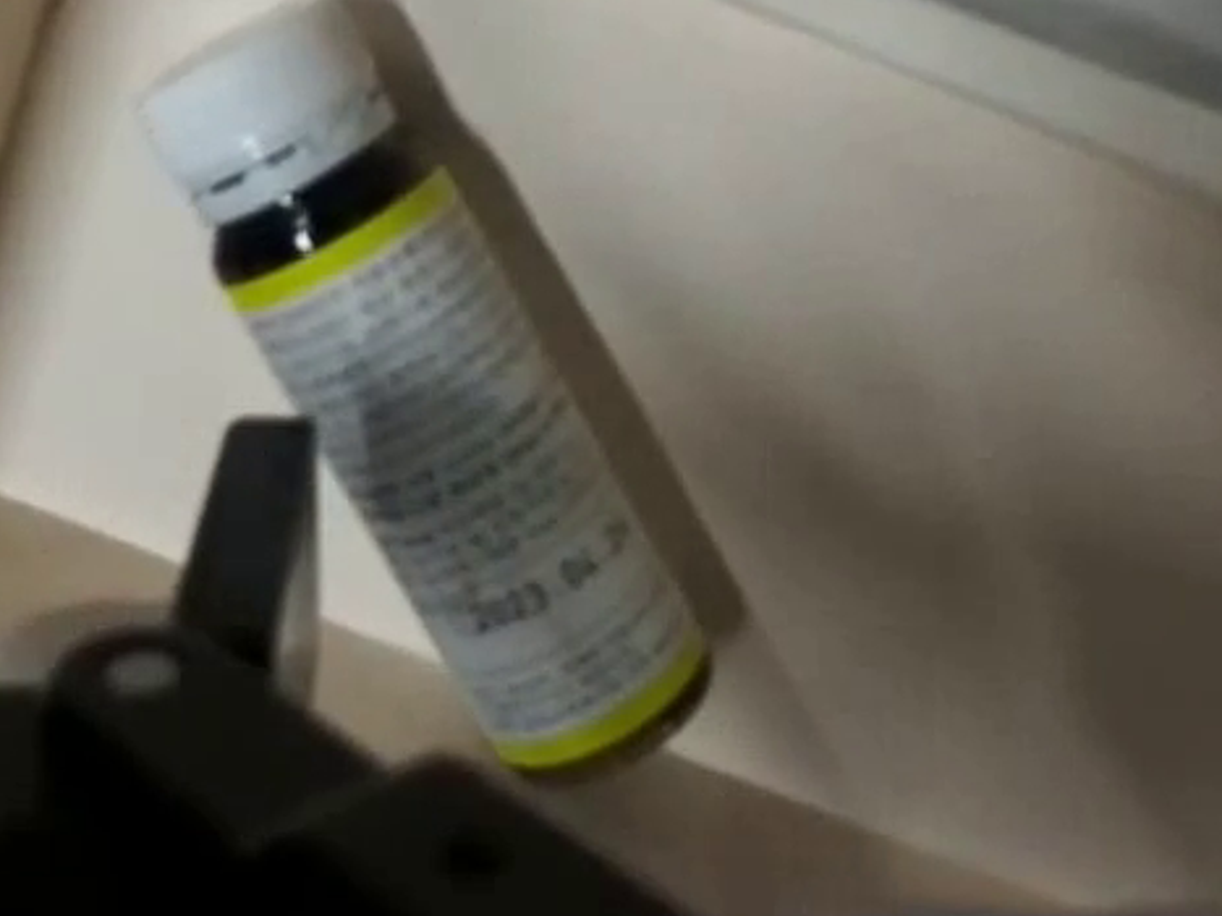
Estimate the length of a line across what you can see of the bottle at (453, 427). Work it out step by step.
True span ~ 7.7 cm
Endpoints: (224, 38), (640, 744)
Apparent span = sqrt((640 - 224)**2 + (744 - 38)**2) = 819 px
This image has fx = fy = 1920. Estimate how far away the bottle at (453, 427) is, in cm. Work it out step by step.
Depth = focal length * true span / apparent span = 1920 * 7.7 / 819 = 18.1 cm
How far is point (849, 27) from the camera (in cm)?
16.1
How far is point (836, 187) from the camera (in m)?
0.19
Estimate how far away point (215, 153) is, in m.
0.17
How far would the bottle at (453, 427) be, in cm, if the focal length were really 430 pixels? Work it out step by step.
Depth = focal length * true span / apparent span = 430 * 7.7 / 819 = 4.0 cm
